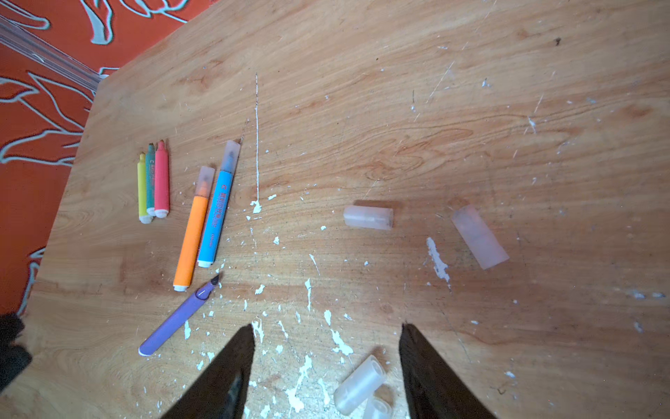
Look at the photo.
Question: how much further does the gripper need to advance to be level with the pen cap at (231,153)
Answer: 8.2 in

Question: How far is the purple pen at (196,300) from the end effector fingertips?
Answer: 8.0 in

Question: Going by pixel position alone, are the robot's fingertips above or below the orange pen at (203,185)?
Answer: below

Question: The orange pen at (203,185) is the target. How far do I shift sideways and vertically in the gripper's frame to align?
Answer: 5.6 in to the left and 0.8 in down

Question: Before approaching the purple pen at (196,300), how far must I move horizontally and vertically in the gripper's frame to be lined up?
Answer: 5.2 in to the left and 4.2 in down

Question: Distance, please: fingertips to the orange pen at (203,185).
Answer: 9.6 in

